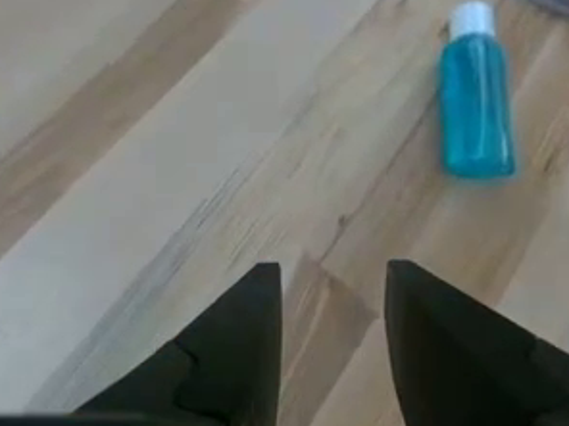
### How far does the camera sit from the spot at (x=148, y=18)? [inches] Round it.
11 in or so.

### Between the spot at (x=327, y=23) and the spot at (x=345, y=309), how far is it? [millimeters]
That's roughly 143 mm.

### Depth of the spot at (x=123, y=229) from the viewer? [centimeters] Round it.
Estimated at 25 cm.

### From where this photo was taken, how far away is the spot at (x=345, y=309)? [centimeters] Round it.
Its depth is about 26 cm.

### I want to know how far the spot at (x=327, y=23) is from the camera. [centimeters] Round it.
Close to 31 cm.

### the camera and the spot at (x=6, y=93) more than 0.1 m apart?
Yes.

